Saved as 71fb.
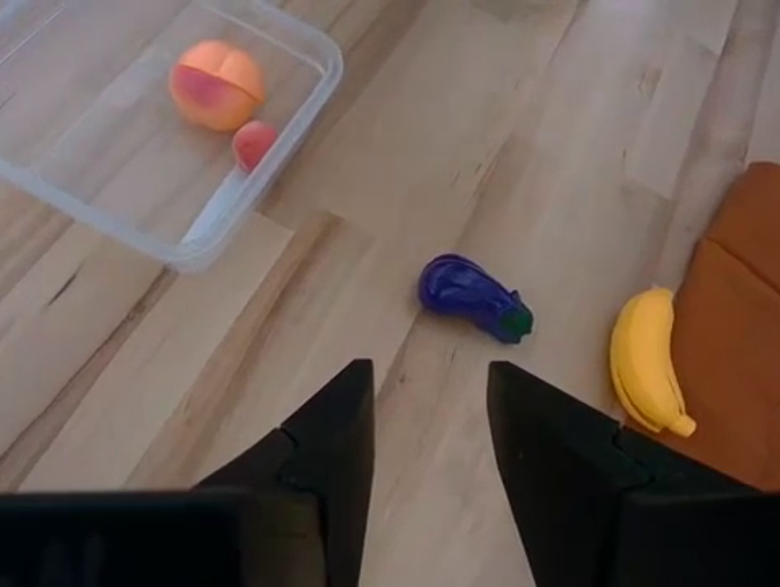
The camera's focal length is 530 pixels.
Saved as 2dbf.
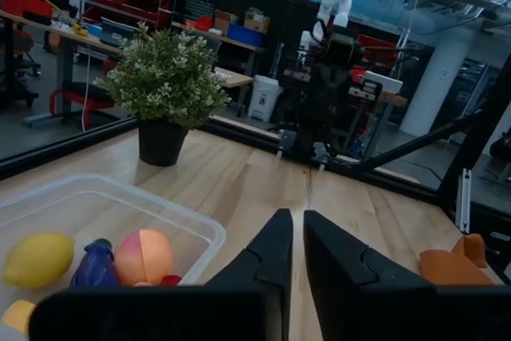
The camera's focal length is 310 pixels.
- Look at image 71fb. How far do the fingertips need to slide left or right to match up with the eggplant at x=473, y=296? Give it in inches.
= right 1.6
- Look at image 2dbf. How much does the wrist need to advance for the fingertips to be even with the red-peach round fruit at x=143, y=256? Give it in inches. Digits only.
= 5.1
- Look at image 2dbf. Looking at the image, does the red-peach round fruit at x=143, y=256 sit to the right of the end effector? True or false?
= False.
